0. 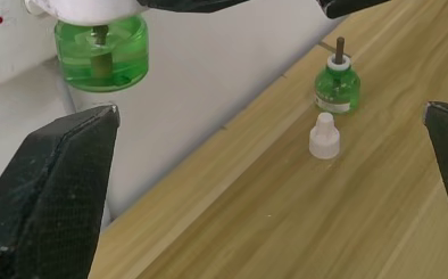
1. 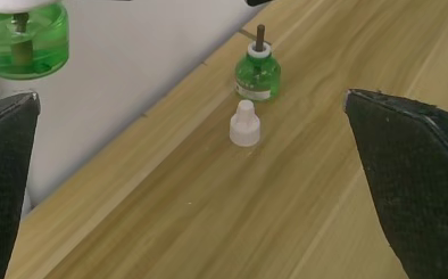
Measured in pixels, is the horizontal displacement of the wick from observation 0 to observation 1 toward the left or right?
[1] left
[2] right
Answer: [1]
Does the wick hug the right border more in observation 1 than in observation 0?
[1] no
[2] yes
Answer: [1]
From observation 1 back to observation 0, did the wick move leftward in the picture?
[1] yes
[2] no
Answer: [2]
